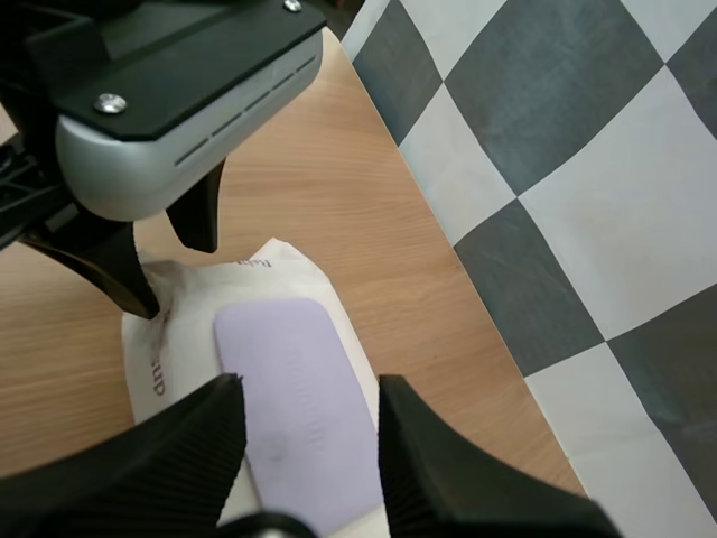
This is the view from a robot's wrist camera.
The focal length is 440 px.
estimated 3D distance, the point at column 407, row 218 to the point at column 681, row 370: 265 mm
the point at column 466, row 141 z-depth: 452 mm
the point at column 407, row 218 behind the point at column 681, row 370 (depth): 138 mm
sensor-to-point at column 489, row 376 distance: 390 mm
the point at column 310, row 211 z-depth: 384 mm
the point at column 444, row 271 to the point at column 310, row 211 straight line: 148 mm
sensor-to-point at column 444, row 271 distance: 436 mm
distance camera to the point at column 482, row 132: 438 mm
